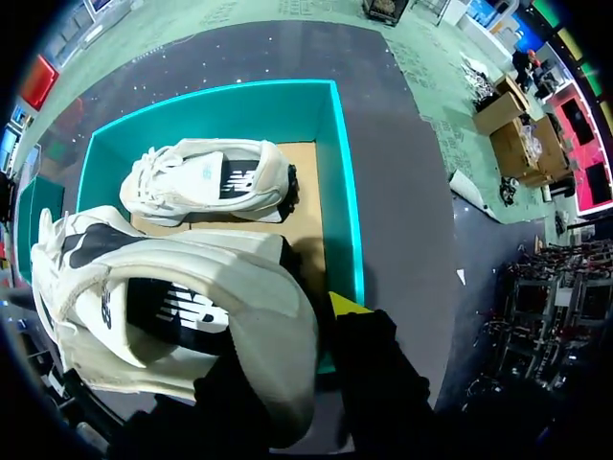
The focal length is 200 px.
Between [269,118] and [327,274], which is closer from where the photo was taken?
[269,118]

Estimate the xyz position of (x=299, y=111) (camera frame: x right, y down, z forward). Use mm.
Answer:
(-15, -140, 236)

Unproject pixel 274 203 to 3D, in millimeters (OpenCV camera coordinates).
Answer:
(-43, -20, 238)

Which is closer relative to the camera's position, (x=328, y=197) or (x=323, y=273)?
(x=328, y=197)

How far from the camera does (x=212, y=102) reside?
0.19 metres

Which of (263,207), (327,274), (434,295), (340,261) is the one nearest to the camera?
(340,261)

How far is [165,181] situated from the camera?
21.4 centimetres

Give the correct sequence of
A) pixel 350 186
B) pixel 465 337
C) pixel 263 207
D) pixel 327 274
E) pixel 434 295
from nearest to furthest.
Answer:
1. pixel 350 186
2. pixel 263 207
3. pixel 327 274
4. pixel 434 295
5. pixel 465 337

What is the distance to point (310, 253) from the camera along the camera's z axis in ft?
0.97

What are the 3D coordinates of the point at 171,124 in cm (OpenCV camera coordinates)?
(-18.7, -13.0, 20.4)

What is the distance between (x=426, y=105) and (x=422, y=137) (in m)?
1.49

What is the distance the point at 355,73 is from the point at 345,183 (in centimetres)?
165.4

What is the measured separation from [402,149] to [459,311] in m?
1.50

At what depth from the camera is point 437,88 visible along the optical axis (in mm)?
1415

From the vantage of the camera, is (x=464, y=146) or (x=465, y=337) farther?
(x=464, y=146)

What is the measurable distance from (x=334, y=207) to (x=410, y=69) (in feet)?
6.98

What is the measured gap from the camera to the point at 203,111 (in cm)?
20.1

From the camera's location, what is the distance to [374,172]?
333 millimetres

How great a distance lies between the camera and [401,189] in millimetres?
335

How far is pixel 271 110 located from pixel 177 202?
15.8 centimetres

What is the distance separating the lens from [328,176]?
0.792ft

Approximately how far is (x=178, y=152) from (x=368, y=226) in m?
0.29

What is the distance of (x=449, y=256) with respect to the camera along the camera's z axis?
0.33 metres
